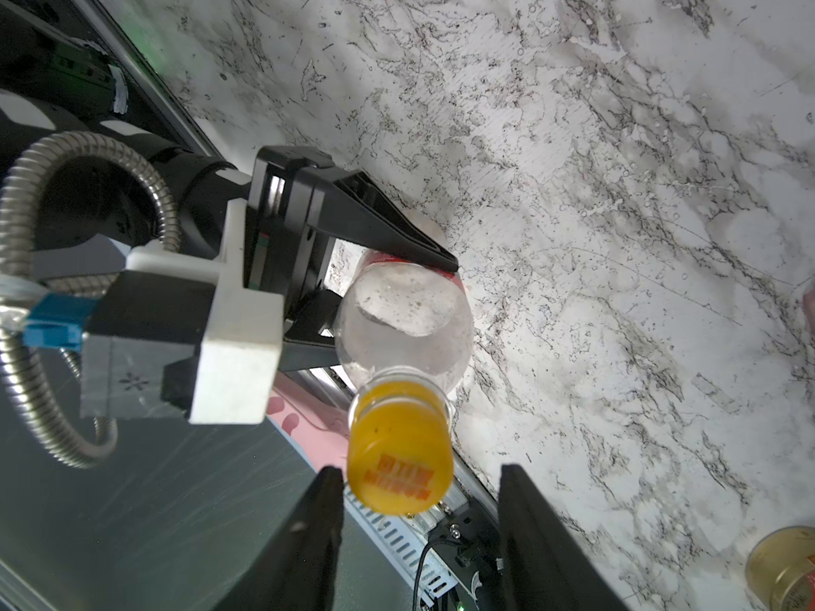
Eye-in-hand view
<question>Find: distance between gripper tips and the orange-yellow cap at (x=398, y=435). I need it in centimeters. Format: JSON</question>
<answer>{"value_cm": 2.1}</answer>
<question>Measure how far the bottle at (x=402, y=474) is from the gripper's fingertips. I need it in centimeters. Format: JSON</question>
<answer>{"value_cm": 1.4}</answer>
